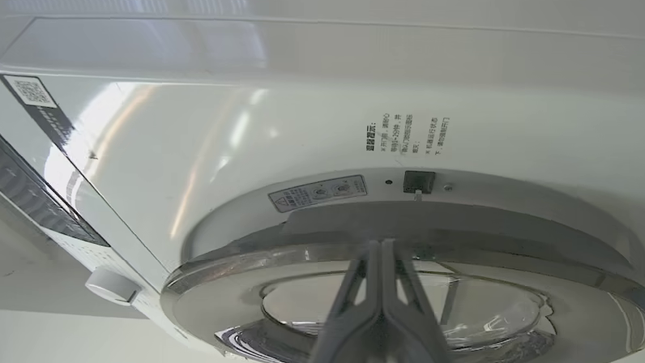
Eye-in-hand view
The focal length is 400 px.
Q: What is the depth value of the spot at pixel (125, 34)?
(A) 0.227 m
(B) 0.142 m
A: A
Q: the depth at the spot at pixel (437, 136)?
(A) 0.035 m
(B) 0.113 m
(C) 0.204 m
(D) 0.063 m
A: C
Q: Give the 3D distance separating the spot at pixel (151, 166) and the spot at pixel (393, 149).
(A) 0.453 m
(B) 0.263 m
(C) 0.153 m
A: C
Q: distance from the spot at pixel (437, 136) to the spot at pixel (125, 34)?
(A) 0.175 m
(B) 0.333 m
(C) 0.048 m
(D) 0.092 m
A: A
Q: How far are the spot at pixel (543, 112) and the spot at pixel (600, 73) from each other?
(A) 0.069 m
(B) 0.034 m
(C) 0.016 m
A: B
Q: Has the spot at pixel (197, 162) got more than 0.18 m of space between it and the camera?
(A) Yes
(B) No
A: A
